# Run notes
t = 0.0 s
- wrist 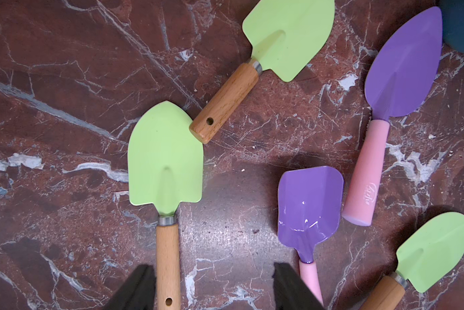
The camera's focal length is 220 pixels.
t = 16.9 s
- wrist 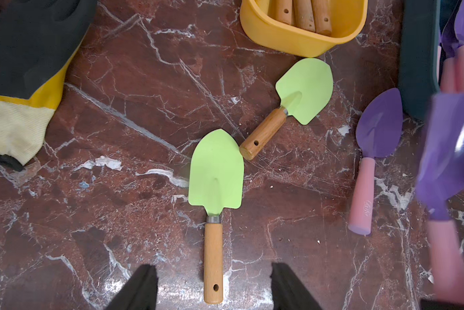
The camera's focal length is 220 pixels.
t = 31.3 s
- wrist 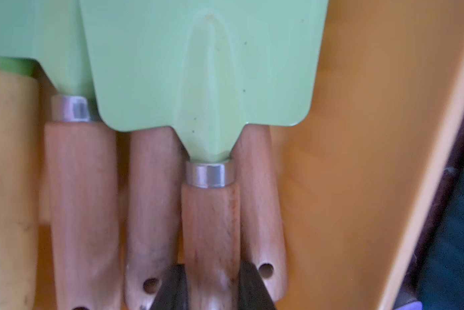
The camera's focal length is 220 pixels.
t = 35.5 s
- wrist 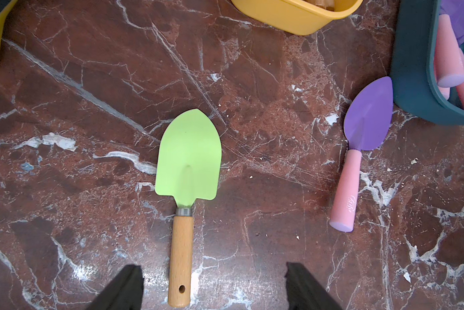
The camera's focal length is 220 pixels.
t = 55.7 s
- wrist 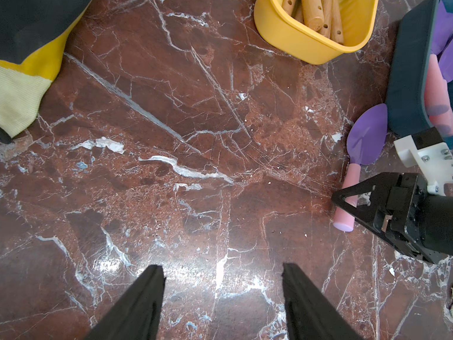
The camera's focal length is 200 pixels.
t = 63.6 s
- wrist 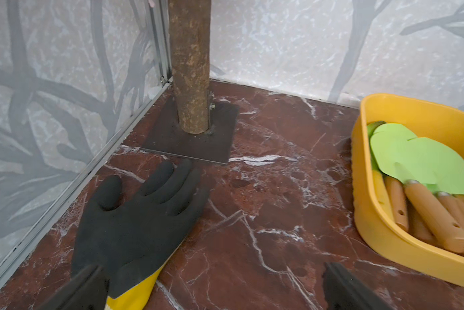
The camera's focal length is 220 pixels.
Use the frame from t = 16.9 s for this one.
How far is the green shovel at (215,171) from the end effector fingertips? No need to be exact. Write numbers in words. two hundred two millimetres
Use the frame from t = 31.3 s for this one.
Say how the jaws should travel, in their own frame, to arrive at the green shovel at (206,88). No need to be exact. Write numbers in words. left by two millimetres, up by seventy-two millimetres, forward by eight millimetres
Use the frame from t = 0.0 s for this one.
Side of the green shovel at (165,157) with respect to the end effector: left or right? left
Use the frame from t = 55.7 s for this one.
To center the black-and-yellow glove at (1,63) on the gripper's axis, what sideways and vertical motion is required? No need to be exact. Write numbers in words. left by two hundred twenty-seven millimetres, up by eighty-two millimetres
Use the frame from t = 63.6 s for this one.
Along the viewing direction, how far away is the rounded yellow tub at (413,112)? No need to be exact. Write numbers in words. three hundred fifty-nine millimetres
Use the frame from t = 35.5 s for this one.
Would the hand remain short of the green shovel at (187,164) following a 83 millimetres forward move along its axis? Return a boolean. true
